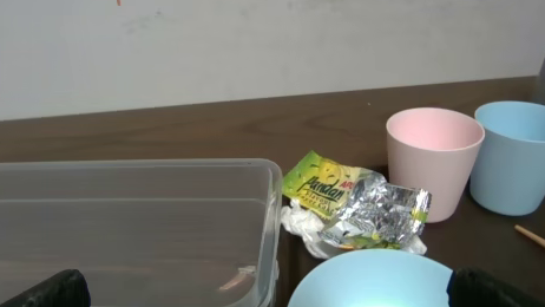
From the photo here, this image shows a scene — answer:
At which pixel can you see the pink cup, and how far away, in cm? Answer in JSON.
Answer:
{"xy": [433, 158], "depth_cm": 29.0}

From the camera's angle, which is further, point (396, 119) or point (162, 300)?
point (396, 119)

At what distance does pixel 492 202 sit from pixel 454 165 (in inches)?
2.95

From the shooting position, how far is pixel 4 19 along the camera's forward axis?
0.55 metres

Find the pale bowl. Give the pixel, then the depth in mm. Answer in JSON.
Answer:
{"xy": [374, 256], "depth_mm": 251}

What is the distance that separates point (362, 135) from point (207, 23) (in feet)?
0.91

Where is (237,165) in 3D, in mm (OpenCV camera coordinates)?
(-25, 9, 271)

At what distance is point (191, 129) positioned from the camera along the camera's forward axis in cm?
54.0

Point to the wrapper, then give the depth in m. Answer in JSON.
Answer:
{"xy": [356, 206], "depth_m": 0.304}

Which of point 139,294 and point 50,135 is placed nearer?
point 139,294

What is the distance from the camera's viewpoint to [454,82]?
61.8cm

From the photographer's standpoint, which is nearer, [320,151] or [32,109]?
[320,151]

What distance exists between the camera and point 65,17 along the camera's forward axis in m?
0.55

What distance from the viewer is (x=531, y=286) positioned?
0.898ft

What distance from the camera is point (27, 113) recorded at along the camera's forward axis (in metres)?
0.62

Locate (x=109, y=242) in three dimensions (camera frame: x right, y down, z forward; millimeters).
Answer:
(-138, 75, 322)

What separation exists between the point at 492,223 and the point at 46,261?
0.39 meters

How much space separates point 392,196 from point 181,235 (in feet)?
0.56

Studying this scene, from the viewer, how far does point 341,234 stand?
25.8cm

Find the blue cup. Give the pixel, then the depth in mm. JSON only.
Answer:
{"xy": [521, 152], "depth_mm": 293}

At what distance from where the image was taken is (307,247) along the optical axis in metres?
0.30
